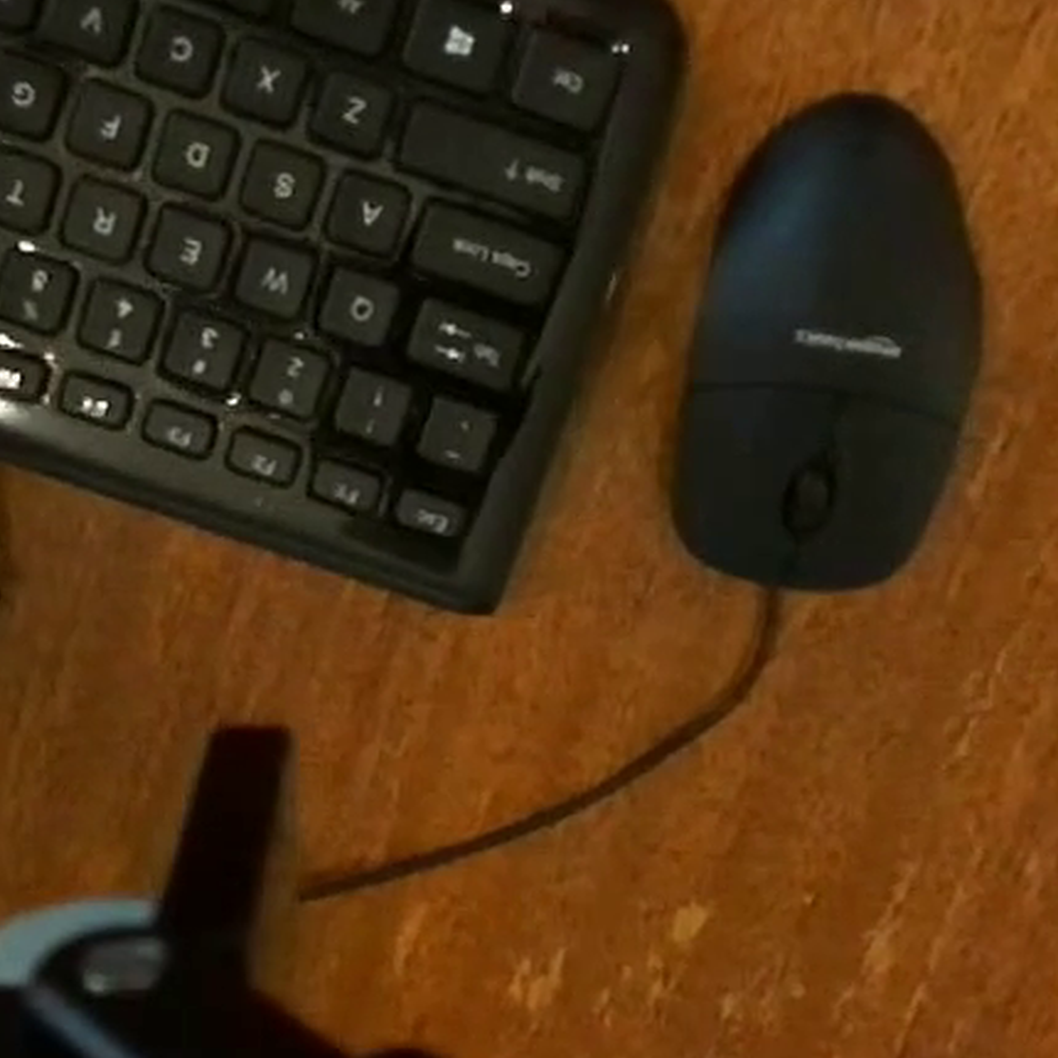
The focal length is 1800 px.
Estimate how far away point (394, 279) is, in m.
0.382
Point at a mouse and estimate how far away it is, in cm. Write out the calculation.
Pixel: (840, 340)
Opposite edges: (790, 585), (887, 100)
Size in pixels = √((887 - 790)² + (585 - 100)²) = 495 px
True size ≈ 10.4 cm
Depth = focal length × true size / size in pixels = 1800 × 10.4 / 495 = 37.8 cm
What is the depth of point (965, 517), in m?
0.412
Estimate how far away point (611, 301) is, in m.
0.387
